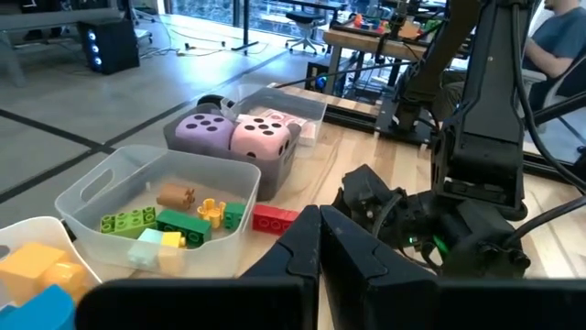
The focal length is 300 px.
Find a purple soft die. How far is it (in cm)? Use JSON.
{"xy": [206, 128], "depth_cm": 46.7}
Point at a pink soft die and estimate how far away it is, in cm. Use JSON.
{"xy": [261, 137], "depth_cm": 46.6}
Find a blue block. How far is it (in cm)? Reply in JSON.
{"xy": [48, 313], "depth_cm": 22.5}
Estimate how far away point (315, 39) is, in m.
4.620
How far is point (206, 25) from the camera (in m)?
5.147
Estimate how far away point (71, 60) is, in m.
3.426
